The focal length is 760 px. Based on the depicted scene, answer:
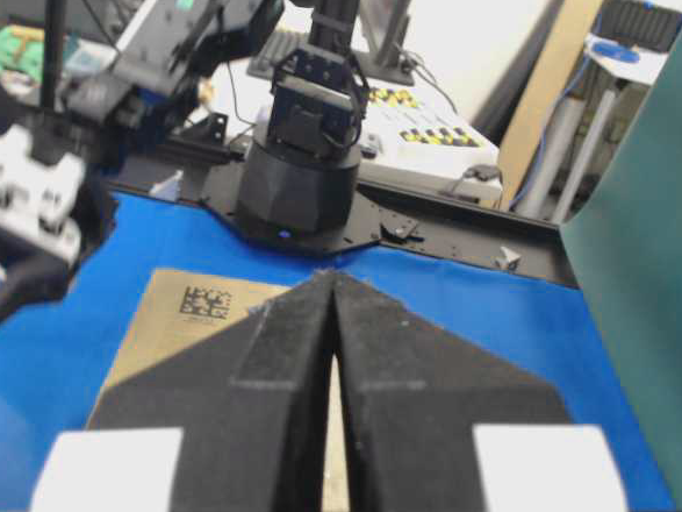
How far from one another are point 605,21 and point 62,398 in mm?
2935

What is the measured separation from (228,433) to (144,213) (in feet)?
2.413

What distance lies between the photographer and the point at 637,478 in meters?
0.606

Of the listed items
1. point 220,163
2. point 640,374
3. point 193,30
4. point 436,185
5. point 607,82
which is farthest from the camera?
point 607,82

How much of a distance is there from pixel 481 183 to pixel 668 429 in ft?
2.133

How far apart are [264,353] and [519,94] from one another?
9.333 ft

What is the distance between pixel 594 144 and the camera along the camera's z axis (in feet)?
8.514

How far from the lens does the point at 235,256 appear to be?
0.747 metres

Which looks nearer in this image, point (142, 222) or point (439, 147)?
point (142, 222)

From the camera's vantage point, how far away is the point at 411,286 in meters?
0.787

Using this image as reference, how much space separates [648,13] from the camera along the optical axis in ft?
9.776

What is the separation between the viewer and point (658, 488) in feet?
1.975

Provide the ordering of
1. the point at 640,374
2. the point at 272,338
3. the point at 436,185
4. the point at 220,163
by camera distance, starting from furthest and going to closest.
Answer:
1. the point at 436,185
2. the point at 220,163
3. the point at 640,374
4. the point at 272,338

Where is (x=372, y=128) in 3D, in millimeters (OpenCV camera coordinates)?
(51, -209, 1242)

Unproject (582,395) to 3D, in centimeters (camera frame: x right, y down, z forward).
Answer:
(22.2, 12.7, 69.2)

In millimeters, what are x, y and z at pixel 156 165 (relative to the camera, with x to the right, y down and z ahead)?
(-217, -106, 890)

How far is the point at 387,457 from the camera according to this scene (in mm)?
68

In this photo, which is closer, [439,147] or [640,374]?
[640,374]

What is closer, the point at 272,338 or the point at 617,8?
the point at 272,338

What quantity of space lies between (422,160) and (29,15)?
7.848 feet

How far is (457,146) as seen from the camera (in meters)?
1.268

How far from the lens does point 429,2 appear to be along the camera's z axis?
261.1cm

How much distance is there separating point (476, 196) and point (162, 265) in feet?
2.202
